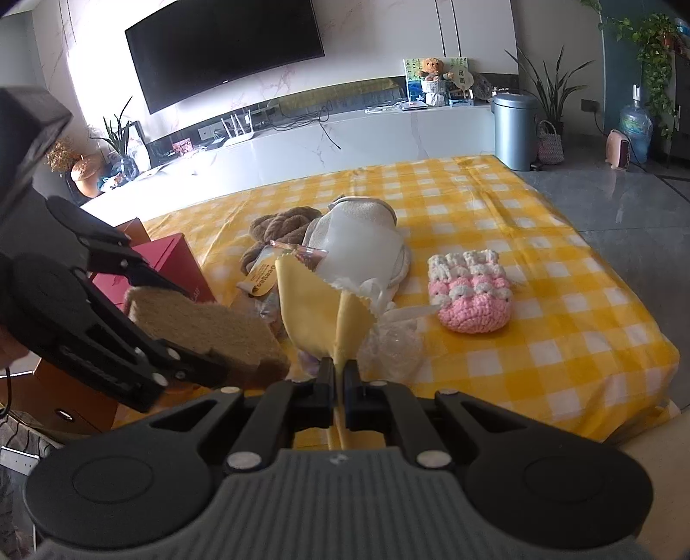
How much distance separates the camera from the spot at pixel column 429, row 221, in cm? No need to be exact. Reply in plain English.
46 centimetres from the camera.

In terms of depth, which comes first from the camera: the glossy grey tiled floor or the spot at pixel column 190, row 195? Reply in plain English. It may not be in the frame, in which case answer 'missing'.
The glossy grey tiled floor is closer.

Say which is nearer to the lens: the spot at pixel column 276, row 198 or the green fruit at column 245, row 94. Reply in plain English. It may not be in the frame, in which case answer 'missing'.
missing

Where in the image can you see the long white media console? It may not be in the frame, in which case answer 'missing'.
column 345, row 142

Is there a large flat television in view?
yes

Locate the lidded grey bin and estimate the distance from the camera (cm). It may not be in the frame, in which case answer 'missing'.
column 515, row 129, 128 centimetres

